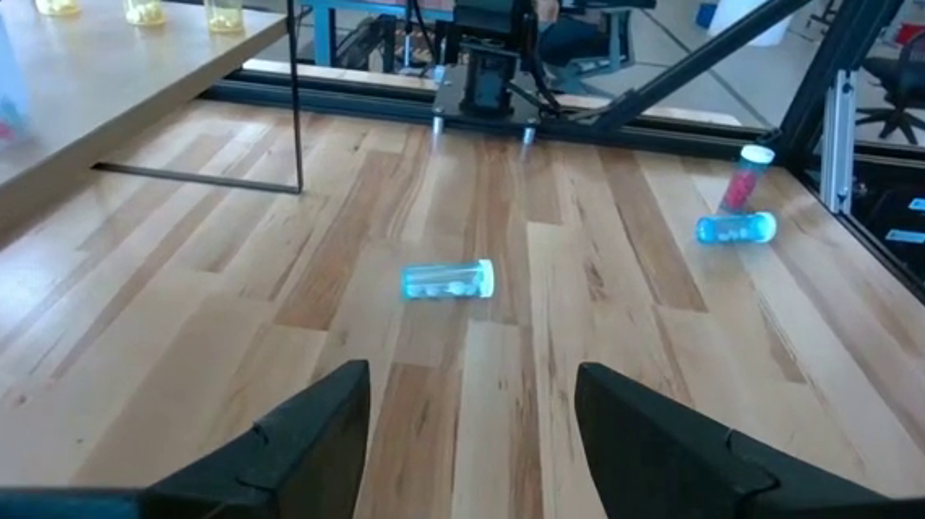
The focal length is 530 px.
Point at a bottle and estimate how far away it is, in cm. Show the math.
Position in the image: (721, 227)
Opposite edges: (696, 227), (776, 227)
Size in the image = 776 - 696 = 80 px
Real size ≈ 7.1 cm
Depth = focal length · real size / size in the image = 530 · 7.1 / 80 = 47.0 cm
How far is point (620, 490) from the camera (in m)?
0.088
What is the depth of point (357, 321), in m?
0.347
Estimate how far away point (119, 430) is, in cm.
26.7
